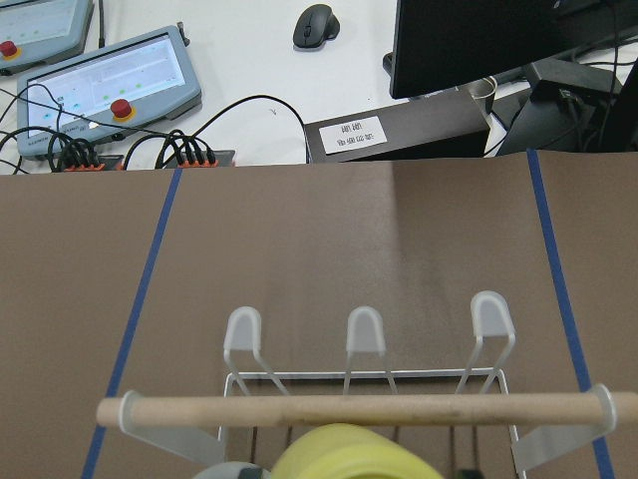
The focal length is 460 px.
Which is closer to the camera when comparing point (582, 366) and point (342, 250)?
point (582, 366)

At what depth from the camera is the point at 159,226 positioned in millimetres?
503

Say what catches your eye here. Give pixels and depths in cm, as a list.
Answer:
- dowel [359,409]: 21.0 cm

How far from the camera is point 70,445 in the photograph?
0.386m

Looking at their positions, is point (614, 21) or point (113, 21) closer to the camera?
point (614, 21)

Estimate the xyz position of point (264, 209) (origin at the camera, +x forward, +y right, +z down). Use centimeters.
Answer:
(50.0, -6.0, -3.1)

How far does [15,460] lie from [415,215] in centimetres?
42.1

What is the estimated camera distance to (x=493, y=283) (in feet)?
1.389

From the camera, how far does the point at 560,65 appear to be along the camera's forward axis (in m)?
0.630

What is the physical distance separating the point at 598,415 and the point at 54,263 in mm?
501

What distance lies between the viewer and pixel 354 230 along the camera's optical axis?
0.472 m

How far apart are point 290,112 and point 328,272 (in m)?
0.367

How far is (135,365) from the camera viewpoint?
419 millimetres

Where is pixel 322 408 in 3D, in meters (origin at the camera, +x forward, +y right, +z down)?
(0.212, 0.001, 0.078)

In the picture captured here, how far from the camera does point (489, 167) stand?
496 mm

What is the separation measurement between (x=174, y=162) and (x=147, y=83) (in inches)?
7.87

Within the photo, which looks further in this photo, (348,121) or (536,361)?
(348,121)

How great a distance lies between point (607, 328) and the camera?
0.390 meters
